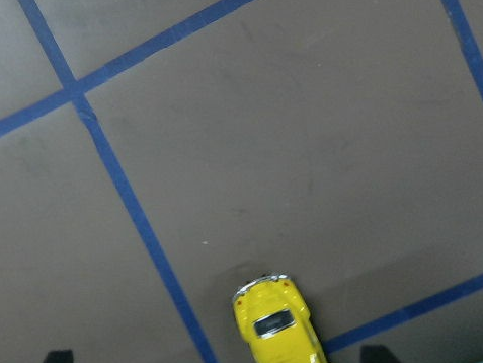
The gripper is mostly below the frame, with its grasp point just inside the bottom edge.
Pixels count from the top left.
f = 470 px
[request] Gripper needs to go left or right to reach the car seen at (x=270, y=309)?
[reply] right
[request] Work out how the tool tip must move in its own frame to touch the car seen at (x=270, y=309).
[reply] right: 4.6 cm / down: 3.3 cm / forward: 14.0 cm
